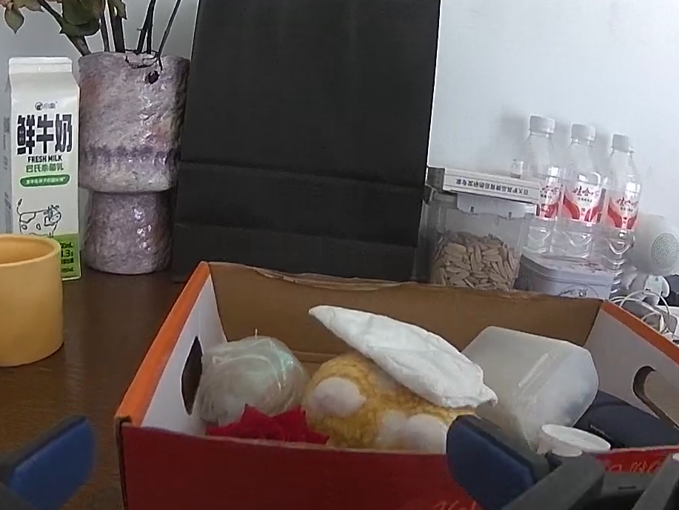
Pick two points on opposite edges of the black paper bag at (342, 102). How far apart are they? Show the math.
Actual size: about 24.6 cm
Edge pixels: (188, 87), (431, 111)
Apparent size = sqrt((431 - 188)^2 + (111 - 87)^2) = 244 px
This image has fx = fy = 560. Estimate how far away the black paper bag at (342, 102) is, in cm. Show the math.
Distance = focal length * actual size / apparent size = 560 * 24.6 / 244 = 56.5 cm
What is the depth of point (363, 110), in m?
0.530
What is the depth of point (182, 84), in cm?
55.7
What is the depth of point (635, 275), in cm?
62.8
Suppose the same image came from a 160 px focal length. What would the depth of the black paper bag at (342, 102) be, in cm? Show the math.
Distance = focal length * actual size / apparent size = 160 * 24.6 / 244 = 16.1 cm
